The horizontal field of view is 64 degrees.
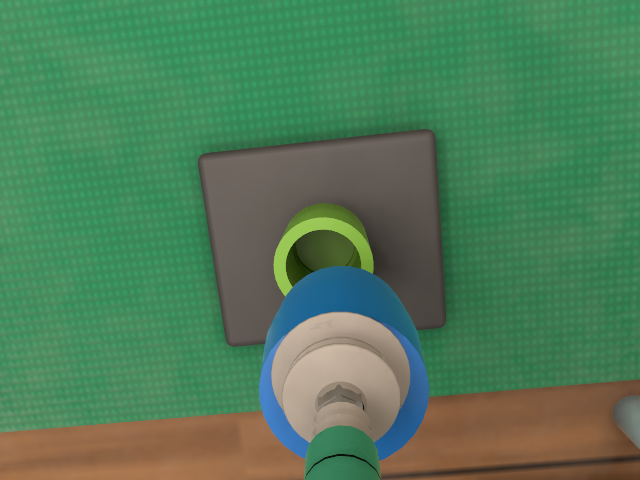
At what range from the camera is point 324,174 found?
342 mm

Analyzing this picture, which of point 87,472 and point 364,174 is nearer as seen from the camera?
point 364,174

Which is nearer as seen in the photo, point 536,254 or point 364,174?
point 364,174

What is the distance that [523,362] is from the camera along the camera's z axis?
1.268 ft

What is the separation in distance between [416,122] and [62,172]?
9.86 inches

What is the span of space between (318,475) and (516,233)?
29.6 cm

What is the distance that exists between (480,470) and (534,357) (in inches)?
4.13

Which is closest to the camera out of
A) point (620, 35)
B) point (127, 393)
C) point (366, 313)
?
point (366, 313)

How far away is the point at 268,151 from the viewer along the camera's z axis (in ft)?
1.12

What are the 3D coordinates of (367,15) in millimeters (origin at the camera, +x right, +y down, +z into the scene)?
(31, -147, 337)

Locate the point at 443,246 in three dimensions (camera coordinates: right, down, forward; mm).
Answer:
(88, 5, 369)

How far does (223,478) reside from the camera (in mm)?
420

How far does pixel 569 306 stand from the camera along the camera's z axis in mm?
376

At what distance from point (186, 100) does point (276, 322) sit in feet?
0.73

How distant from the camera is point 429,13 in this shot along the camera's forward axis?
13.22 inches

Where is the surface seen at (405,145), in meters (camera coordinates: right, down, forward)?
(0.056, -0.062, 0.337)

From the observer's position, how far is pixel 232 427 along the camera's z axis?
1.345ft

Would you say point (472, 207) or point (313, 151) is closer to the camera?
point (313, 151)

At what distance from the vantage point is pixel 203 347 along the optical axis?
1.284 feet

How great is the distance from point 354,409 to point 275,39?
274 mm

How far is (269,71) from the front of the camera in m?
0.35

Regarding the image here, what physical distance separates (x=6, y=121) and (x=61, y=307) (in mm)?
138

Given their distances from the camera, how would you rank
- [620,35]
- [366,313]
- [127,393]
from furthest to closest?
[127,393] → [620,35] → [366,313]
